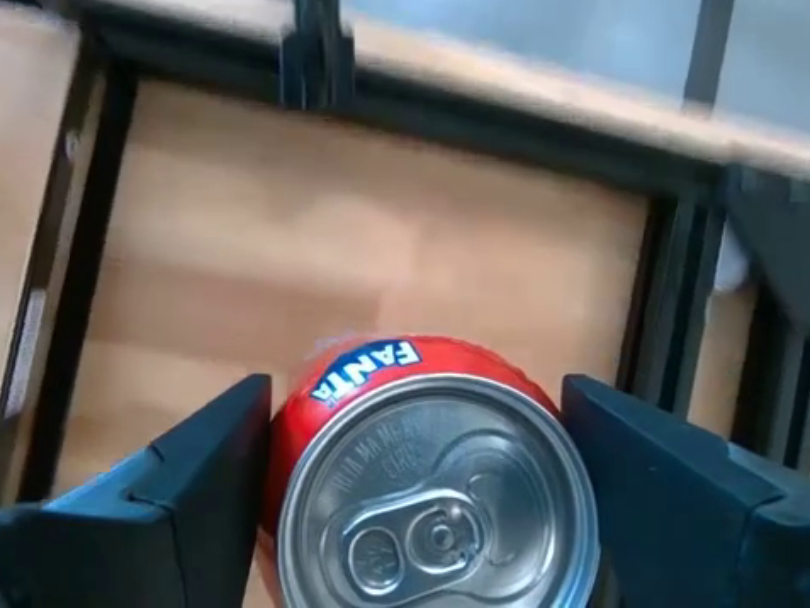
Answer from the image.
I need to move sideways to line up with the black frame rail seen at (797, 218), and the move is 15.1 centimeters to the right.
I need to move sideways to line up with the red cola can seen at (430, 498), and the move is 0.2 centimeters to the left.
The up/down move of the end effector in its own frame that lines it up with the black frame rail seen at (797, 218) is 1.3 centimeters up.
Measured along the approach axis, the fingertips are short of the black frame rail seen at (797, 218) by 11.4 centimeters.
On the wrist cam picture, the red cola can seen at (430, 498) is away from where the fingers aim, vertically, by 0.6 centimeters down.
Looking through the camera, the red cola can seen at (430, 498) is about 9.1 centimeters away.
